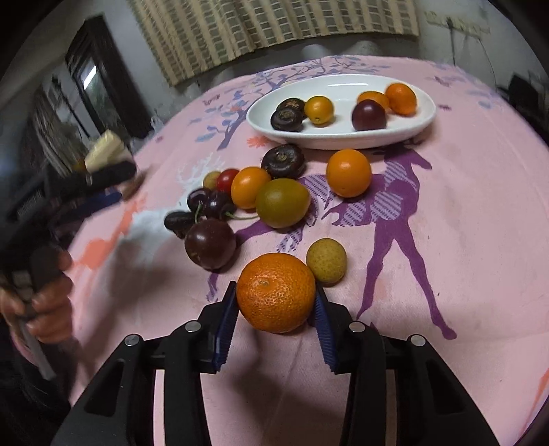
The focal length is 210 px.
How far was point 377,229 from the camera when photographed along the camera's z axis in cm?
13.9

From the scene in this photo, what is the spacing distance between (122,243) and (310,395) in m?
0.281

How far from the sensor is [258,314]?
0.100 m

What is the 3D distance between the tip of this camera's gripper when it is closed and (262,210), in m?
0.060

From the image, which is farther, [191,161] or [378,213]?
[191,161]

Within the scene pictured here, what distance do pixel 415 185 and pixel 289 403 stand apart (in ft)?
0.604

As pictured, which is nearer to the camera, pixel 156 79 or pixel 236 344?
pixel 236 344

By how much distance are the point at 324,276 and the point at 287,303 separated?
0.032 meters

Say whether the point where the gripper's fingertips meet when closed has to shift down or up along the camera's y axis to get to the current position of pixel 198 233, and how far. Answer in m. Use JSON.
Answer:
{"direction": "up", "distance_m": 0.037}

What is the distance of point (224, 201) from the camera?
184mm

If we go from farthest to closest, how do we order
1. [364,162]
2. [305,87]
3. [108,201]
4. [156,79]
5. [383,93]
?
[156,79]
[305,87]
[383,93]
[108,201]
[364,162]

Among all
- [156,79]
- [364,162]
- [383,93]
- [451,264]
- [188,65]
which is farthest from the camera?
[156,79]

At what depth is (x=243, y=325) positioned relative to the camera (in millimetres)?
127

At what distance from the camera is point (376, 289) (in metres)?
0.116

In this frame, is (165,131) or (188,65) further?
(188,65)

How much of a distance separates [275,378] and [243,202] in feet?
0.446

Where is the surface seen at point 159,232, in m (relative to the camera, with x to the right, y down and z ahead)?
(-0.134, -0.002, 0.218)

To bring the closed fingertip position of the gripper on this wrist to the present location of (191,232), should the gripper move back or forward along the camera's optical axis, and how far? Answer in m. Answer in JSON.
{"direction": "forward", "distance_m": 0.021}

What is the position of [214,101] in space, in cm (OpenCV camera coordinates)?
(-17.1, -37.2, 49.0)

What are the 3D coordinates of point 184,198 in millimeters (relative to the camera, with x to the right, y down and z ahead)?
(-111, -43, 238)

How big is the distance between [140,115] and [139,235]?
59.64 inches

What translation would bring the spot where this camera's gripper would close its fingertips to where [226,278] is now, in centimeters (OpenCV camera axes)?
(-3.9, -0.3, 2.6)

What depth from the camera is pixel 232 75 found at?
952 millimetres

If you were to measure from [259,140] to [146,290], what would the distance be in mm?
224

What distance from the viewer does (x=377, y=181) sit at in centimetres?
16.3

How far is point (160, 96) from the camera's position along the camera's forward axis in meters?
1.130

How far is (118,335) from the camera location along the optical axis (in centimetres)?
14.9
